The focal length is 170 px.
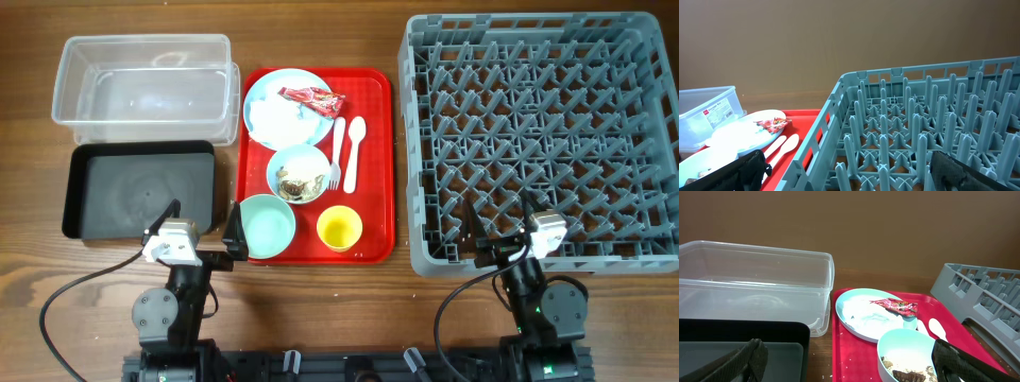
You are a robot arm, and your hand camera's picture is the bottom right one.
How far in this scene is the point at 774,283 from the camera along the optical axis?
45.3 centimetres

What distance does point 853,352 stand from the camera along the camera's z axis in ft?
1.003

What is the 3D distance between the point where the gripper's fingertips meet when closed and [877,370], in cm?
21.6

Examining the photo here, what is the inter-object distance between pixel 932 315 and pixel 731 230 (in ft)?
2.080

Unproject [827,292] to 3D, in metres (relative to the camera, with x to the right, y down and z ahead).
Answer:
(-0.038, 0.008, 0.283)

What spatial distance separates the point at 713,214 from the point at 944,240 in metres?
0.751

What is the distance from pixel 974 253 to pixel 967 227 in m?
0.115

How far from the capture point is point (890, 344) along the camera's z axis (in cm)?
30.7

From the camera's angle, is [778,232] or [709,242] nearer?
[709,242]

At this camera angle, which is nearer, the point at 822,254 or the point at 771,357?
the point at 771,357

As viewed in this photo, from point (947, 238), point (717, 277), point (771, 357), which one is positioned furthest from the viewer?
point (947, 238)

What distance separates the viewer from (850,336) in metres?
0.338

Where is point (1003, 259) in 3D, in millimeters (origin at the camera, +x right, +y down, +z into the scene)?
(616, -113, 688)

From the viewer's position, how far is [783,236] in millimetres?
553

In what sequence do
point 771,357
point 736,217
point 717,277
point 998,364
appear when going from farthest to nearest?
1. point 736,217
2. point 717,277
3. point 998,364
4. point 771,357

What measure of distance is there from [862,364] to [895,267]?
445mm

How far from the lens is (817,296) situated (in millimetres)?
287

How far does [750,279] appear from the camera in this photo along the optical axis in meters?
0.438

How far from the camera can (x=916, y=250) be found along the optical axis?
2.058ft

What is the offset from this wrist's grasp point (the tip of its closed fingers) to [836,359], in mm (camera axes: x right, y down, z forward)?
(-20, 85, 188)

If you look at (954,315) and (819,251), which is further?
(819,251)

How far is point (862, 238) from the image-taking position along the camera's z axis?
58.4 centimetres

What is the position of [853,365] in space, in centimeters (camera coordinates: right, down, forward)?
(0.5, 12.8, 28.2)

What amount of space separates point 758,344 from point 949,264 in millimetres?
564

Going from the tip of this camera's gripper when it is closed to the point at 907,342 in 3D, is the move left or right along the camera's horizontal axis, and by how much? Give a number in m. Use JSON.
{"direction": "right", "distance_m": 0.105}

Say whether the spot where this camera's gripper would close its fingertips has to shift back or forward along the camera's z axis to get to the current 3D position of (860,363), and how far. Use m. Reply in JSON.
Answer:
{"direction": "forward", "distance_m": 0.192}

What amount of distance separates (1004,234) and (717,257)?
92.0 centimetres
